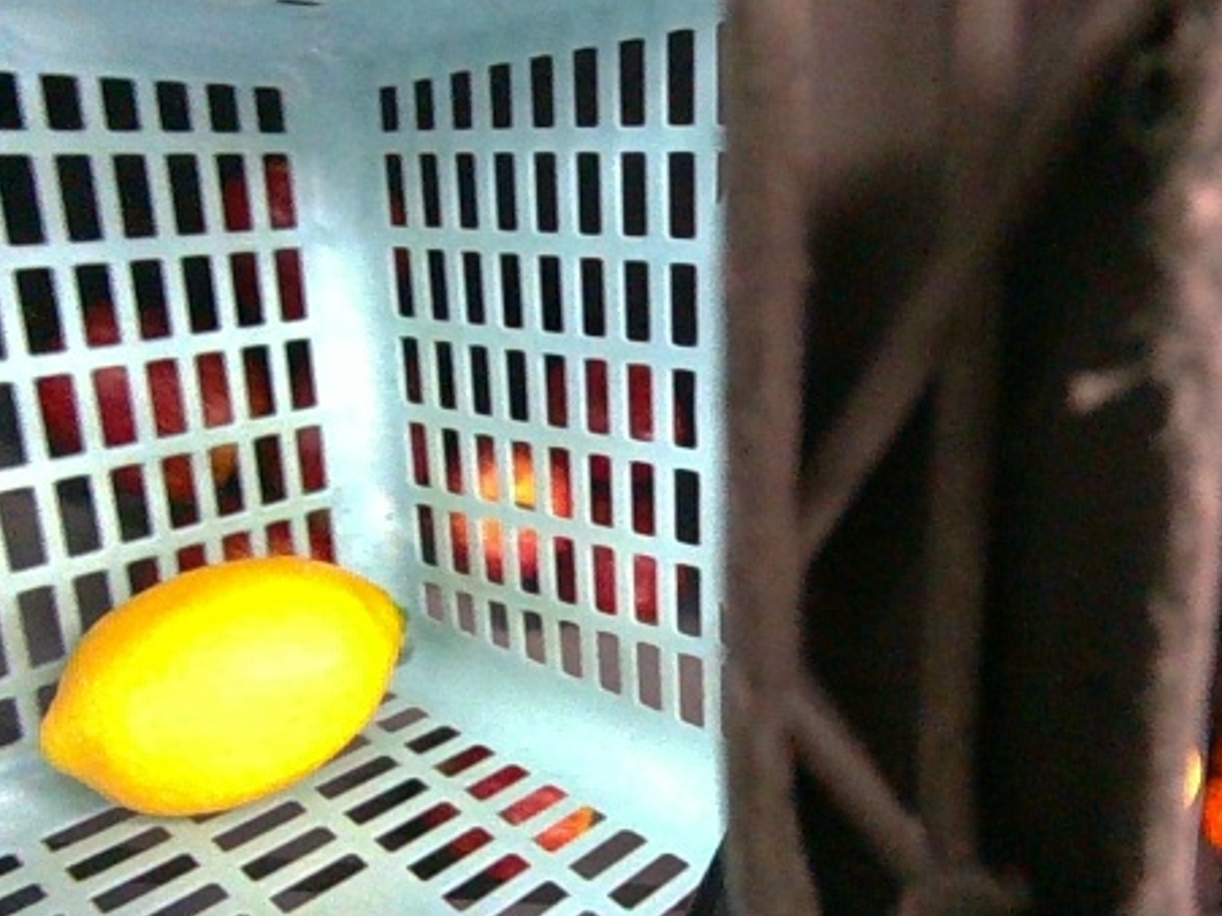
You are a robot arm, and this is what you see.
Tapping the lemon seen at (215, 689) on its right edge sends it which way, toward the centre or away from the centre of the image?
Answer:
Away from the centre.
If the camera turned away from the lemon by mistake, from which edge of the view would the lemon leave, left or right?
Answer:
Left.
